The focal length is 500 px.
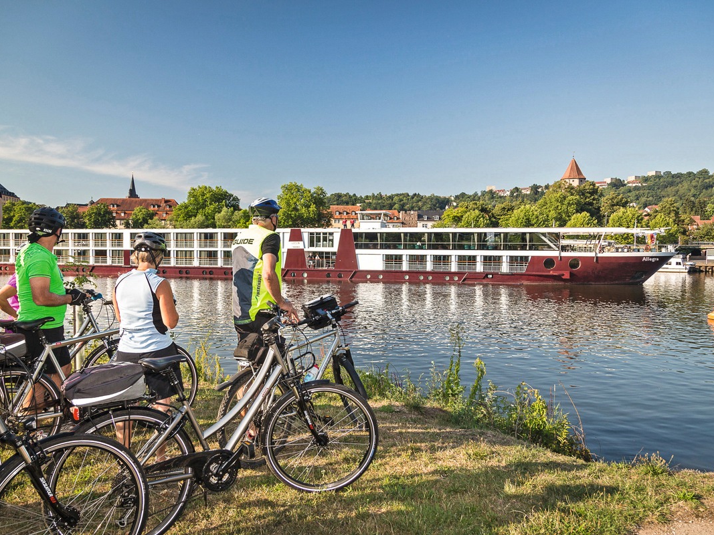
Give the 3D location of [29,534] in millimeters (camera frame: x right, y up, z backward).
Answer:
(-1985, -1619, -2982)

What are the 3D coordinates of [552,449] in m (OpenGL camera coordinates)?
(2.69, -2.52, -6.94)

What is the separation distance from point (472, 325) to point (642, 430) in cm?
1273

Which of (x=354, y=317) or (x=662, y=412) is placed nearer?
(x=662, y=412)

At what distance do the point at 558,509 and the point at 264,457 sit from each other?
7.64 feet

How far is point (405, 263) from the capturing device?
45.3m

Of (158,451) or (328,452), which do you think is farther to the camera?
(328,452)

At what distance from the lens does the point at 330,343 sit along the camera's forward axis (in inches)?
197

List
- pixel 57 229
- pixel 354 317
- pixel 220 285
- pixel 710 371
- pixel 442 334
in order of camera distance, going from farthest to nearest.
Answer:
1. pixel 220 285
2. pixel 354 317
3. pixel 442 334
4. pixel 710 371
5. pixel 57 229

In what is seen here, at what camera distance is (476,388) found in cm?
825

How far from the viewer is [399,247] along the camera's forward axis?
4569 cm

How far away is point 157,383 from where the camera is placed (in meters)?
3.66

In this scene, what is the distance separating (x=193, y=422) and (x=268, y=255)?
5.57 feet

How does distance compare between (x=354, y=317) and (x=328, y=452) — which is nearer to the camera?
(x=328, y=452)

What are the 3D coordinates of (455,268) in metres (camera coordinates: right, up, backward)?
(8.71, -0.10, -44.47)

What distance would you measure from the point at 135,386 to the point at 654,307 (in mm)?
31901

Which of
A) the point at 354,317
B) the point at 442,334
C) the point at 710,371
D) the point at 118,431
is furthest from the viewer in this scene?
the point at 354,317

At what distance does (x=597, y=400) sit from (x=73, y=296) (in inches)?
436

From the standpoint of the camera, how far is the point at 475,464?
16.1 ft

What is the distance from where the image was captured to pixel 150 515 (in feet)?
11.3

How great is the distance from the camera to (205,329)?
20.1m

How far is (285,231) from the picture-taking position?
4936 cm

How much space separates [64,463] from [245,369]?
1.76 metres
